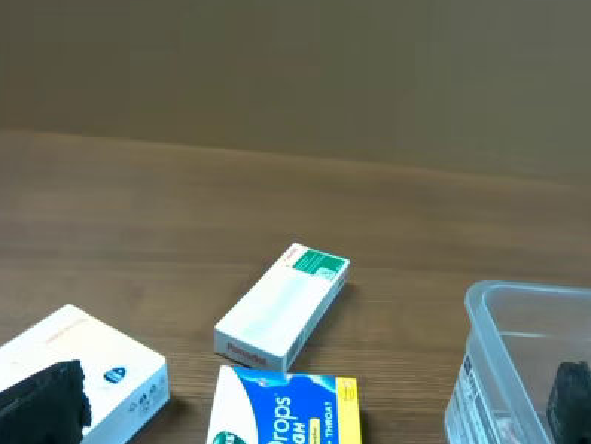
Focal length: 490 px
How much lateral travel brings the tool tip in line with the white box @ (262, 333) (m)? Use signs: + is right.
-0.037
Along the gripper's forward direction, how far do the fingertips have left to the white box @ (262, 333) (m)?
0.171
